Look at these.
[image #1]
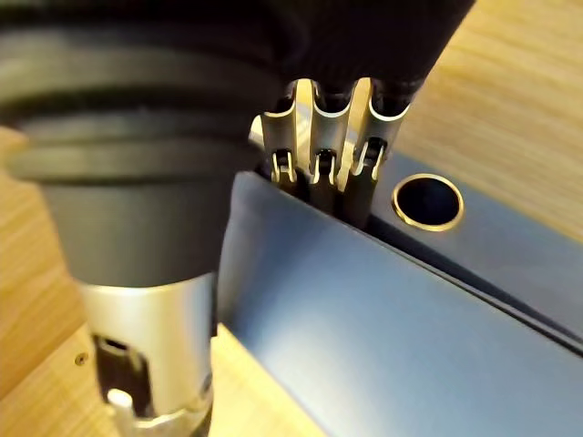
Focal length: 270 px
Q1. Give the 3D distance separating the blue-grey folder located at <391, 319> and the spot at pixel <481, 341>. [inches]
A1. 1.2 in.

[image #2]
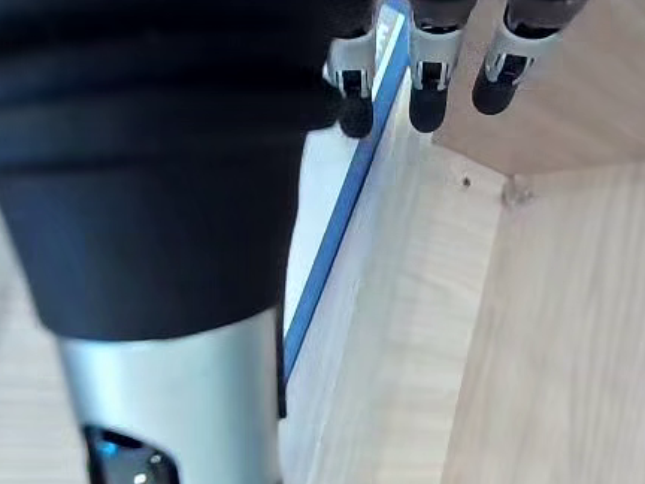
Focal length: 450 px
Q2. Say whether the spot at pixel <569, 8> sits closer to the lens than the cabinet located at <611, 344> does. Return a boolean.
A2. True

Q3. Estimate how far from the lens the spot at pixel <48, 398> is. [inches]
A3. 16.3 in.

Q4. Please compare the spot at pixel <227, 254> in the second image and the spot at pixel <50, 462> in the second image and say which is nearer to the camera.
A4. The spot at pixel <227, 254> in the second image.

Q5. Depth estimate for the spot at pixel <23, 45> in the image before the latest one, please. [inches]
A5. 1.6 in.

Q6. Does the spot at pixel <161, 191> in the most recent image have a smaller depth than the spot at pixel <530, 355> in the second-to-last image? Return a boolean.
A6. True

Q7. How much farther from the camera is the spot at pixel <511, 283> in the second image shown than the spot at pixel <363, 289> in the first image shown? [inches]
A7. 15.6 in.

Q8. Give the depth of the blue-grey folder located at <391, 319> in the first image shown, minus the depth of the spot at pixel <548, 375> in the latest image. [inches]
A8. -13.4 in.

